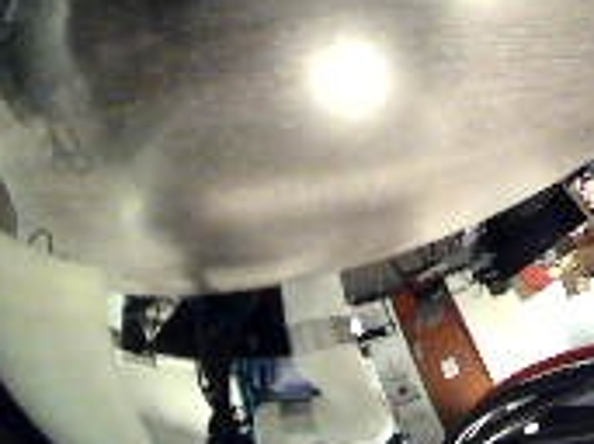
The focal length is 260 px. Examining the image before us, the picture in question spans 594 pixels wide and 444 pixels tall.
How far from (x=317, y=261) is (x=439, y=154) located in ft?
0.567

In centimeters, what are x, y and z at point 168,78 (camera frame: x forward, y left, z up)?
(9.5, 5.6, 5.1)

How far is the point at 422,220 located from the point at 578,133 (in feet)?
0.644

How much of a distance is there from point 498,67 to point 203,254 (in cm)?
26.5

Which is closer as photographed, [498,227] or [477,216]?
[477,216]

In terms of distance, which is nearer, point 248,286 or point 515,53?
point 515,53

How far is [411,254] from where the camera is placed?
2.634 meters

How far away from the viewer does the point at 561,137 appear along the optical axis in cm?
15.6

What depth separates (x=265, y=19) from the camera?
0.244ft

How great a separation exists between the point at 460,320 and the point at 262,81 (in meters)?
4.421

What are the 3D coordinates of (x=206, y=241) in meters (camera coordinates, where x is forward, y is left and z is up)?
(0.223, 0.072, -0.018)

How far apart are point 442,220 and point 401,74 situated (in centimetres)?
19.9

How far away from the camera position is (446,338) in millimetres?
3585

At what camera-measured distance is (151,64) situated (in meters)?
0.089

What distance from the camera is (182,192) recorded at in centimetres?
16.4

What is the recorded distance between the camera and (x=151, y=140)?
126 mm

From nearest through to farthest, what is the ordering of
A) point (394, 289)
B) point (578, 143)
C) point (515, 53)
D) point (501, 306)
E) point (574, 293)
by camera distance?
point (515, 53), point (578, 143), point (574, 293), point (501, 306), point (394, 289)

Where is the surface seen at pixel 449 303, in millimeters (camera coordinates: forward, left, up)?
(3625, -2102, -1383)

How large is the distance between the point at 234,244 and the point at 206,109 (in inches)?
5.38

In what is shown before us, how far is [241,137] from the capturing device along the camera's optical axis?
0.413 feet

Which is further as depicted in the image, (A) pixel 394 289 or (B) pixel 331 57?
(A) pixel 394 289

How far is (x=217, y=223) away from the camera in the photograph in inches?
7.83

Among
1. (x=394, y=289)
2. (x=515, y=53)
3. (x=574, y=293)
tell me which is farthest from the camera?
(x=394, y=289)
